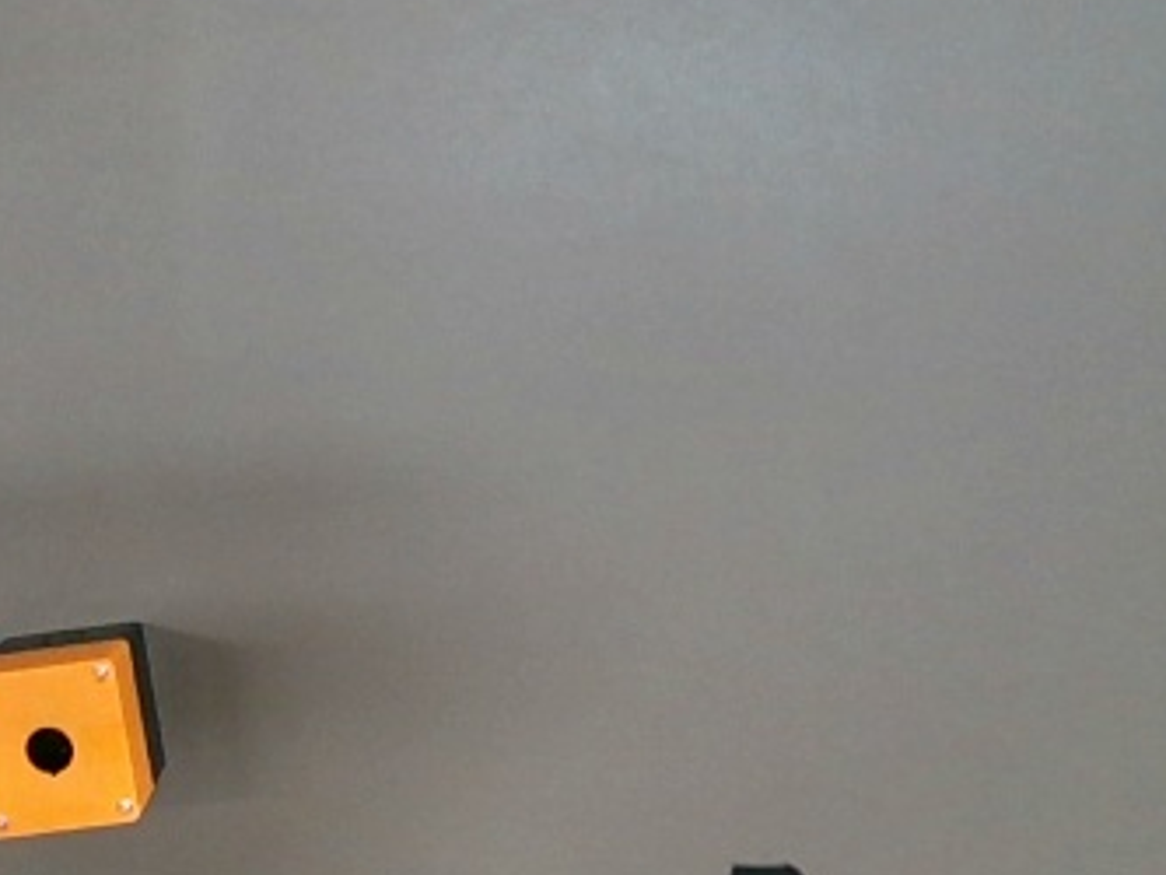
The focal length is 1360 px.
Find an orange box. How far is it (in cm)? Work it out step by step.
Location: (57, 708)
Opposite edges: (48, 636), (77, 827)
Apparent size = sqrt((77 - 48)^2 + (827 - 636)^2) = 193 px
True size ≈ 8.8 cm
Depth = focal length * true size / apparent size = 1360 * 8.8 / 193 = 62.0 cm
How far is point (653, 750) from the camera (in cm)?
67.1
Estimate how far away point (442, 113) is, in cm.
63.6
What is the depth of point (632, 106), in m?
0.63
